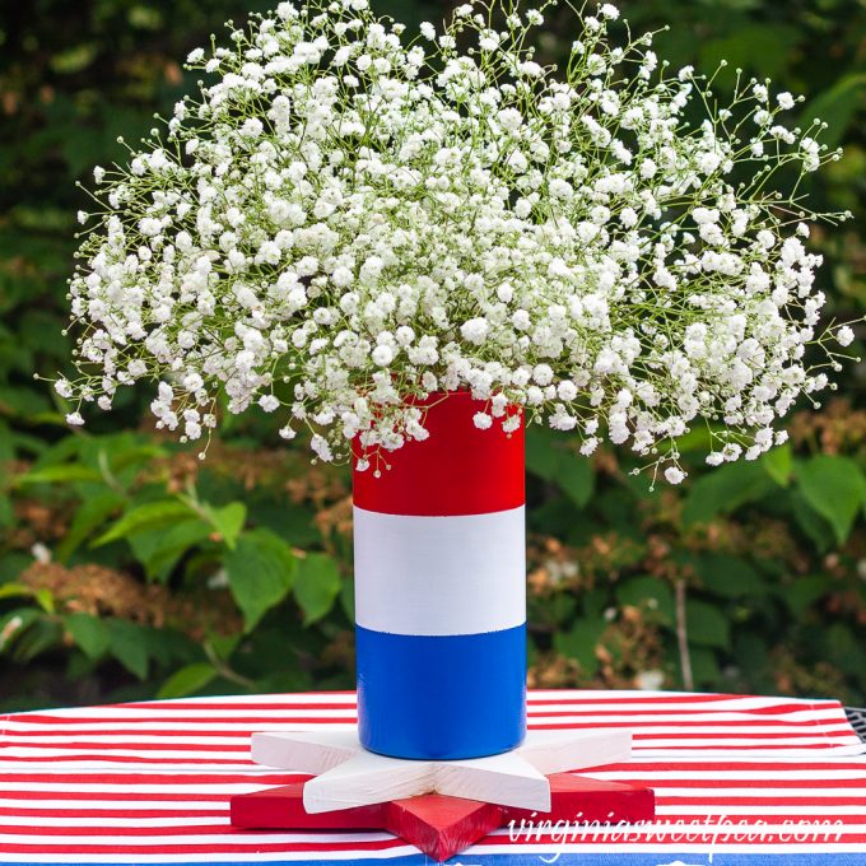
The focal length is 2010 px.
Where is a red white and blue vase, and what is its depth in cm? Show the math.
Position in the image: (442, 590)
Edge pixels: (434, 758), (452, 394)
Size in the image = √((452 − 434)² + (758 − 394)²) = 364 px
True size ≈ 20.4 cm
Depth = focal length × true size ÷ size in the image = 2010 × 20.4 ÷ 364 = 112.6 cm
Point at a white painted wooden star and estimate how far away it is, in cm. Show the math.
Position in the image: (433, 777)
Edge pixels: (257, 762), (629, 757)
Size in the image = √((629 − 257)² + (762 − 757)²) = 372 px
True size ≈ 20.9 cm
Depth = focal length × true size ÷ size in the image = 2010 × 20.9 ÷ 372 = 112.9 cm
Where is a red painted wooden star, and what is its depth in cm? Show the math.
Position in the image: (446, 811)
Edge pixels: (232, 819), (652, 808)
Size in the image = √((652 − 232)² + (819 − 808)²) = 420 px
True size ≈ 23.9 cm
Depth = focal length × true size ÷ size in the image = 2010 × 23.9 ÷ 420 = 114.4 cm
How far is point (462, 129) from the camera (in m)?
1.10
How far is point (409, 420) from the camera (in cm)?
104.8
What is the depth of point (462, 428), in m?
1.11
